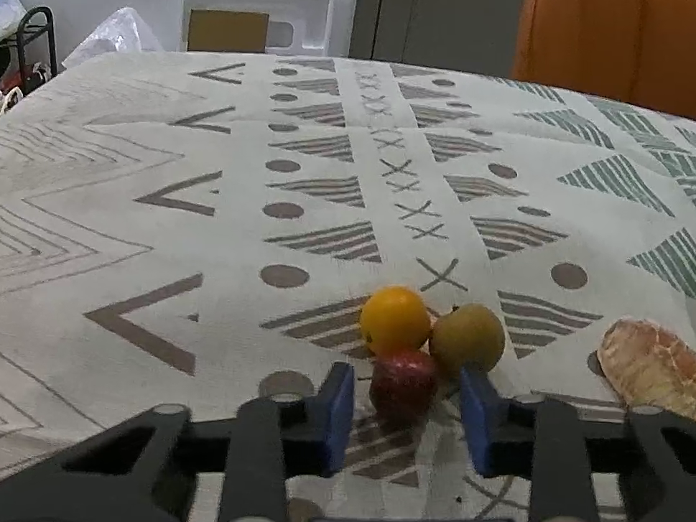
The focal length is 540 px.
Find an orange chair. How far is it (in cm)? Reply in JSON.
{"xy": [638, 31], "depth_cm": 69.3}
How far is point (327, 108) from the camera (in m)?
0.34
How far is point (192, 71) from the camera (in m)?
0.36
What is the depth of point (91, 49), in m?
1.22
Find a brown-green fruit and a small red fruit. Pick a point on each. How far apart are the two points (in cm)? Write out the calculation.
Brown-green fruit: pixel (469, 337), depth ≈ 17.4 cm
Small red fruit: pixel (404, 385), depth ≈ 16.0 cm
Offset in the image plane ≈ 2.5 cm
Depth offset = 17.4 − 16.0 = 1.4 cm
Straight-line distance = √(offset in the image plane² + depth offset²) = √(2.5² + 1.4²) = 2.9 cm
